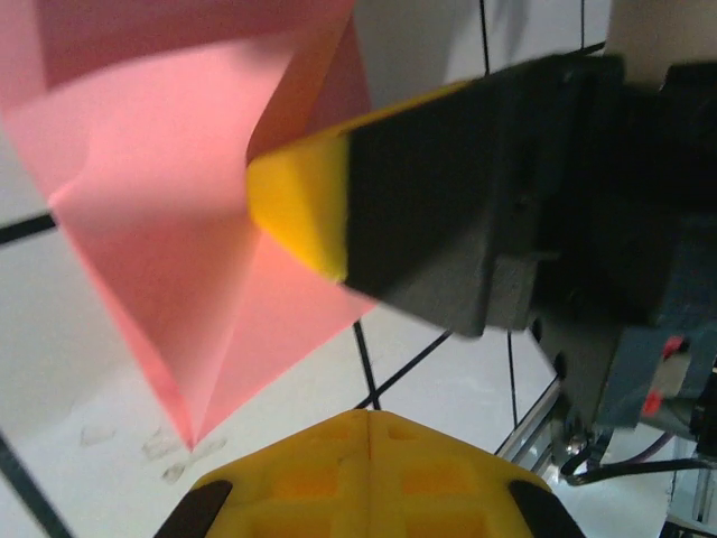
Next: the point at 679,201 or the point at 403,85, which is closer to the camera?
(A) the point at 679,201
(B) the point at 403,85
A
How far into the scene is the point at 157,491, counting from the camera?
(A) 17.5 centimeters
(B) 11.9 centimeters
B
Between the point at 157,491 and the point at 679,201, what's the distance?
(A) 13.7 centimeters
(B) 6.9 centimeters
A
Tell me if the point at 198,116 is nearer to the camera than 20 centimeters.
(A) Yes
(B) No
A
